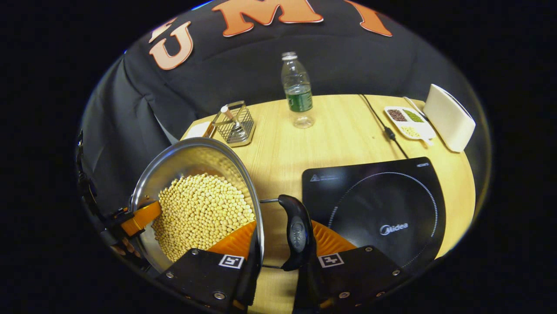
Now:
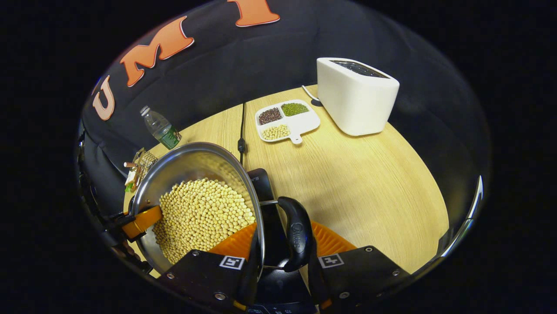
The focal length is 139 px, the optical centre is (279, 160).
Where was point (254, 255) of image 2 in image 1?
on the gripper
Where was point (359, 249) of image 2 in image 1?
on the gripper
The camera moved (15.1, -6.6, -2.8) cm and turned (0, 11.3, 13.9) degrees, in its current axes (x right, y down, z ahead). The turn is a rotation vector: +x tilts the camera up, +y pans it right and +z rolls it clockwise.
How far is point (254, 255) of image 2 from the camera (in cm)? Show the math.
Same point in image 1: it moves with the camera, so can't triangulate
Depth ≈ 7.7 cm
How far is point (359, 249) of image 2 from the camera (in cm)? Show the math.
Same point in image 1: it moves with the camera, so can't triangulate
Depth ≈ 6.4 cm
